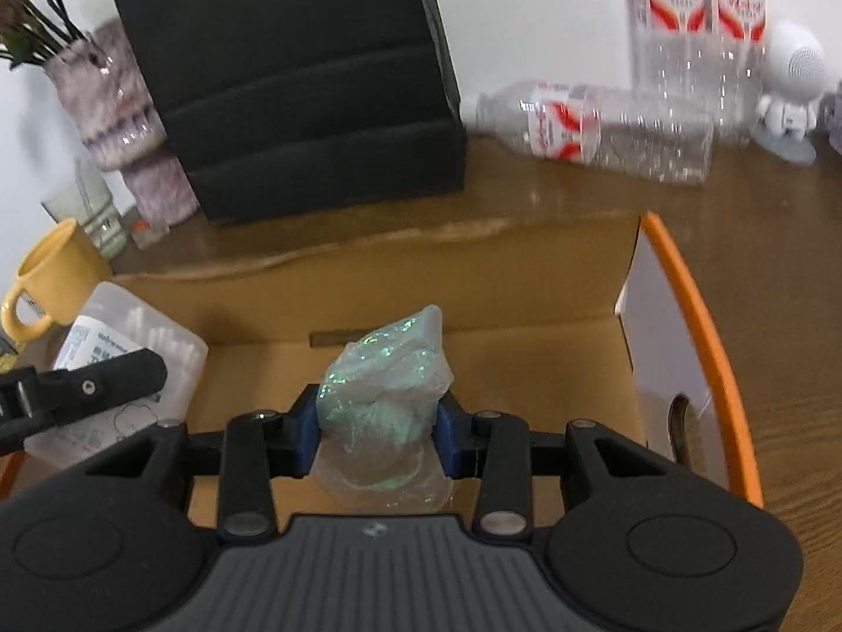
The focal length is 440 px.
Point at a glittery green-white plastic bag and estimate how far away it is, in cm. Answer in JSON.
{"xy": [385, 396], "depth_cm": 12.1}
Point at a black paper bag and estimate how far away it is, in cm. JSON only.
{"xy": [288, 44], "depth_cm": 28.5}
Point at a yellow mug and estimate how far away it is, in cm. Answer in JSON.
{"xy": [53, 274], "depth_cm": 34.9}
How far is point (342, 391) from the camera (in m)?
0.12
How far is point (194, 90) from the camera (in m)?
0.32
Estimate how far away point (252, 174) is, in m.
0.37
